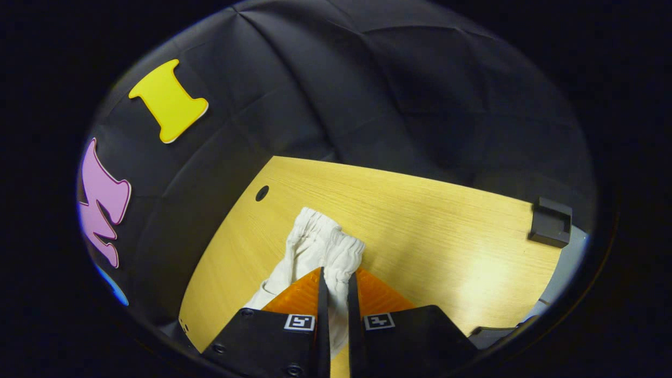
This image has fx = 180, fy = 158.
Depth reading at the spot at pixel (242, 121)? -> approx. 39.3 centimetres
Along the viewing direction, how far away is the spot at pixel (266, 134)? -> approx. 47.4 centimetres
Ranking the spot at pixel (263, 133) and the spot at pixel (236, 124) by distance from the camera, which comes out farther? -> the spot at pixel (263, 133)
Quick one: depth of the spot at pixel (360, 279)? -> approx. 10.3 centimetres
